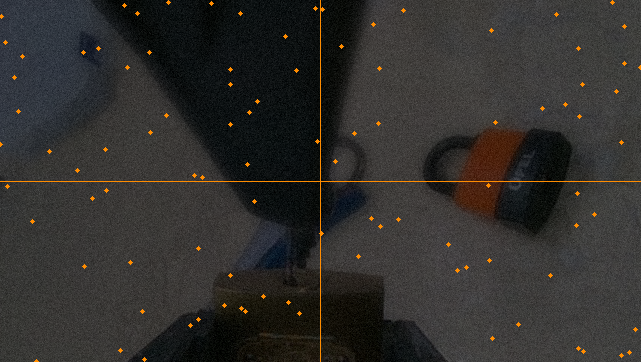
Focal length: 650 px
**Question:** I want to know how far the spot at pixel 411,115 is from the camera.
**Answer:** 0.371 m

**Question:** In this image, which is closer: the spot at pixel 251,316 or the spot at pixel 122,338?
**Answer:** The spot at pixel 251,316

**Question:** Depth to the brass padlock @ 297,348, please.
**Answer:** 0.133 m

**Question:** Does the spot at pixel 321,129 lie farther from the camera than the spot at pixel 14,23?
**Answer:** No

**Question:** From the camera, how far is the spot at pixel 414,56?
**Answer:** 0.387 m

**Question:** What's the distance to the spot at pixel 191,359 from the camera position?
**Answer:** 0.115 m

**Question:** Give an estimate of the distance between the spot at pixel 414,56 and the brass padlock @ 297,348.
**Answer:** 0.283 m

